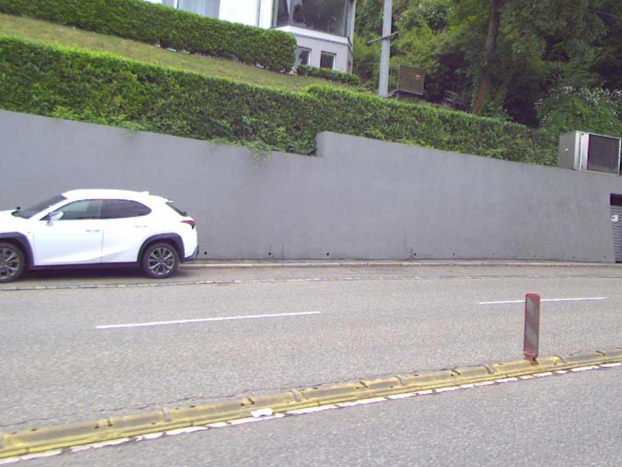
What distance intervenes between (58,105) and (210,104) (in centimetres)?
350

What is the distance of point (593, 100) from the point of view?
21.8 m

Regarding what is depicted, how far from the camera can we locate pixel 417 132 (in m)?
16.8

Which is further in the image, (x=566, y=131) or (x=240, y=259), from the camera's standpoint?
(x=566, y=131)

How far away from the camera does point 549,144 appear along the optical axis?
18901 mm

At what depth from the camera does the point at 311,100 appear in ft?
50.4

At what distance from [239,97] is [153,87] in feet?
7.24

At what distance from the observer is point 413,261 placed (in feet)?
48.1

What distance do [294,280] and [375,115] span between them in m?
7.27

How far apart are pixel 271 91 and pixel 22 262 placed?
761 cm

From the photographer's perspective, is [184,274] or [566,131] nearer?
[184,274]

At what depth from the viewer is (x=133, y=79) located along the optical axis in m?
13.1

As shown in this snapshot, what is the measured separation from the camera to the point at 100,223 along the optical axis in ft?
32.7

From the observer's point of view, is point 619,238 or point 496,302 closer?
point 496,302

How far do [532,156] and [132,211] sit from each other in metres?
13.7

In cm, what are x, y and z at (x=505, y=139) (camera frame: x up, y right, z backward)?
(296, 635, -1812)

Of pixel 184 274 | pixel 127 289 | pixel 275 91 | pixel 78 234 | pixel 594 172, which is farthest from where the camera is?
pixel 594 172

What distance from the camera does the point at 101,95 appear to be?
12.8 meters

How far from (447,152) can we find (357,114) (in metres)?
2.95

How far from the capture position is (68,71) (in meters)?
12.5

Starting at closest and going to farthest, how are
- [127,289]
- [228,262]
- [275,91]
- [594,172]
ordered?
[127,289]
[228,262]
[275,91]
[594,172]

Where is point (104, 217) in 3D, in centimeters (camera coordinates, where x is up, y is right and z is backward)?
(27, -371, -1003)

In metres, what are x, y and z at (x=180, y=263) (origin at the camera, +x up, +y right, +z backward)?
(-0.60, -2.83, -12.08)
